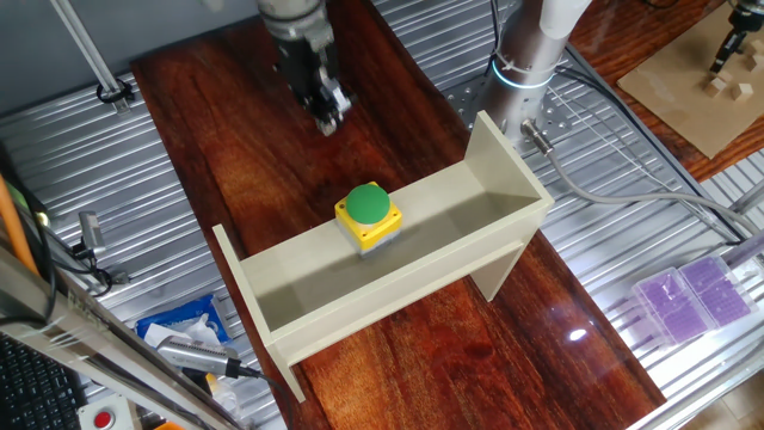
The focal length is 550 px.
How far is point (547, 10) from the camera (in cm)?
89.5
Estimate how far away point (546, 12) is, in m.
0.902
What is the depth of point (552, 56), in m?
1.013
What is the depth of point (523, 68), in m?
1.035
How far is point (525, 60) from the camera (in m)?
1.016
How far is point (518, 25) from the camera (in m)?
0.977
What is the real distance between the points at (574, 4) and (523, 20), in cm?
9.1
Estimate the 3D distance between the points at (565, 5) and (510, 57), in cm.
16.1
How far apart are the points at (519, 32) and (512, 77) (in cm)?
10.0
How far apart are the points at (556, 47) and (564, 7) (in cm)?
11.0
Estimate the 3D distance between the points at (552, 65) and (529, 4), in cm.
15.5
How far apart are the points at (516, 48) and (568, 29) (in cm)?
9.4
